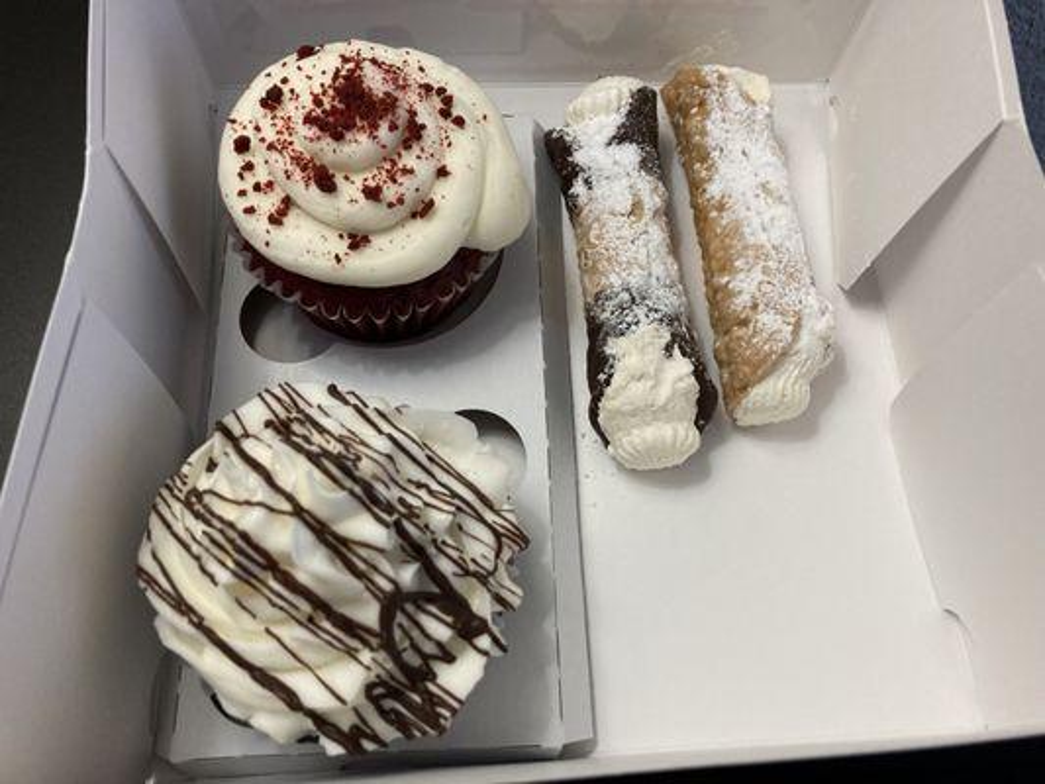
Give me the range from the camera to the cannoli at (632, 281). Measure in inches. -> 16.4 in
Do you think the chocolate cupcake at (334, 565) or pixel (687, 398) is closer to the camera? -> The chocolate cupcake at (334, 565)
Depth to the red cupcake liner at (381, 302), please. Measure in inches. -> 15.7 in
